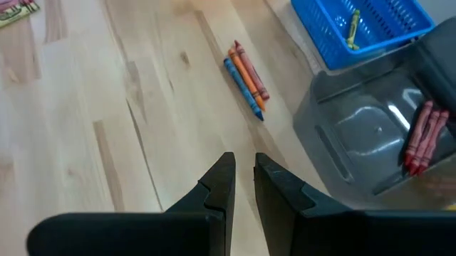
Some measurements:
From the camera's view, is the gripper positioned to the right of the blue bin located at (395, 20)? Write 1 for yes and 0 for no. 0
Moving the blue bin located at (395, 20) horizontally to reach the orange crayon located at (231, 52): right or left? Left.
Would the fingertips undershoot the orange crayon if the gripper advanced 40 cm? Write 1 for yes and 0 for no. 0
